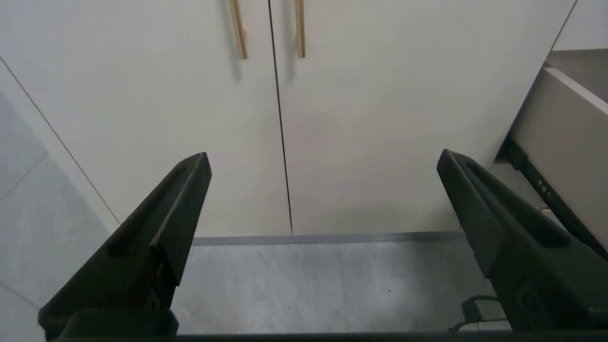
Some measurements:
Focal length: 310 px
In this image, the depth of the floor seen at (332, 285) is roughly 73.4 centimetres.
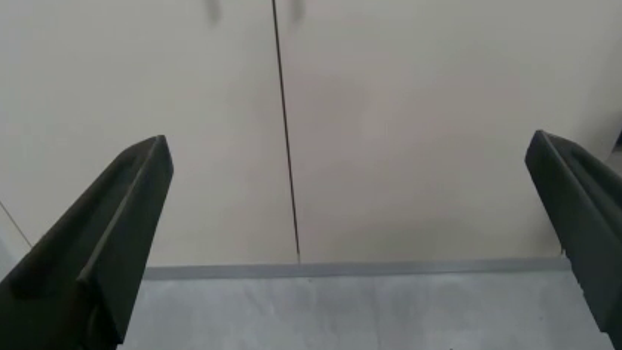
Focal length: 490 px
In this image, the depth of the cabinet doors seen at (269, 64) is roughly 48.8 centimetres.
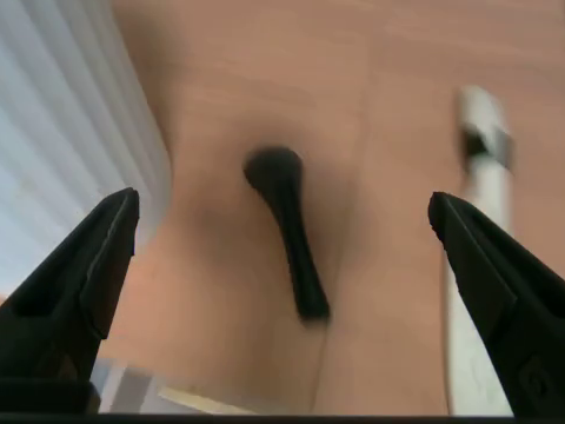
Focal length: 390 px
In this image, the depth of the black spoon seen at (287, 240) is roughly 27.1 centimetres.
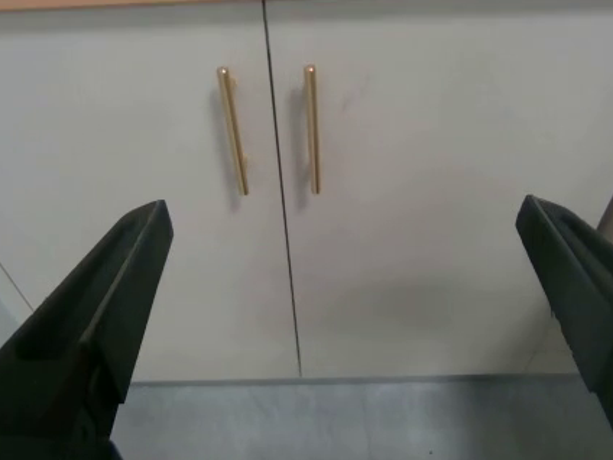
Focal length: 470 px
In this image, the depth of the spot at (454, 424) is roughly 85.3 centimetres.
